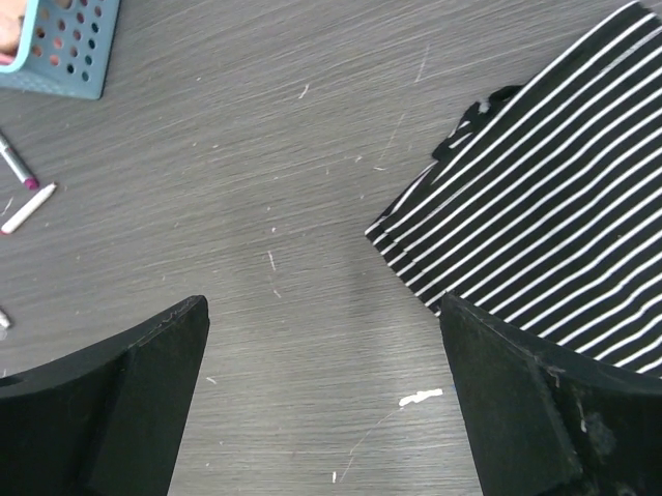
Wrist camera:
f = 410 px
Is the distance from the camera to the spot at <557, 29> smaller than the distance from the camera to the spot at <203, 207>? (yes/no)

Yes.

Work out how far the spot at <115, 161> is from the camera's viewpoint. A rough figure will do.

377 millimeters.

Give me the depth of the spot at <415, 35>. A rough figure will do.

298 millimeters.

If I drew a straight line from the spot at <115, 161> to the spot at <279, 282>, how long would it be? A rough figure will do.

202 millimeters.

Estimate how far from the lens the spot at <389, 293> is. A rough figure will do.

295 millimeters.

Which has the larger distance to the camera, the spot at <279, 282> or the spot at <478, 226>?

The spot at <279, 282>.

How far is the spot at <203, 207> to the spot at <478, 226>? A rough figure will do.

220 millimeters.

